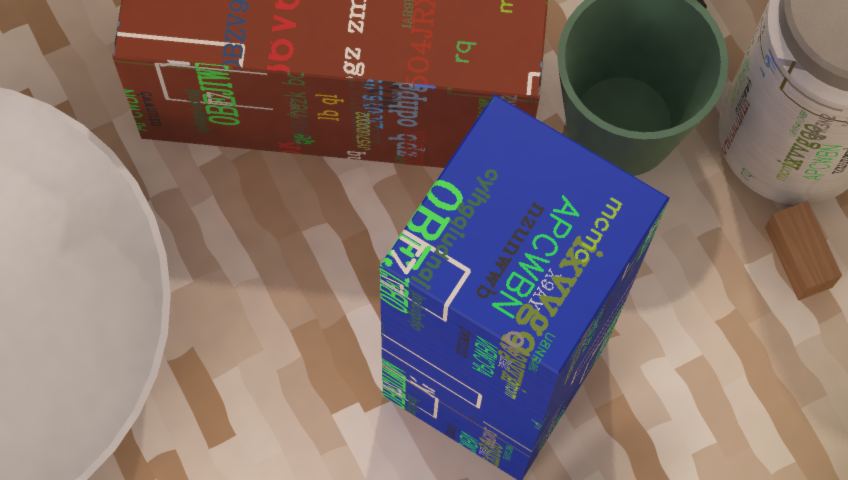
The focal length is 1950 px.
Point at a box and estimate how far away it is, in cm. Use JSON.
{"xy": [510, 284], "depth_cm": 63.5}
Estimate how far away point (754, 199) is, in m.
0.852
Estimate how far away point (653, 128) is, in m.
0.857
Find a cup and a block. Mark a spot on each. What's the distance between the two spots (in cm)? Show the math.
Cup: pixel (639, 77), depth ~ 86.1 cm
Block: pixel (803, 250), depth ~ 82.5 cm
Gap across the image ~ 10.0 cm
Depth gap = 86.1 - 82.5 = 3.6 cm
Total distance = sqrt(gap across the image**2 + depth gap**2) = sqrt(10.0**2 + 3.6**2) = 10.6 cm
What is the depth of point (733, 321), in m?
0.835
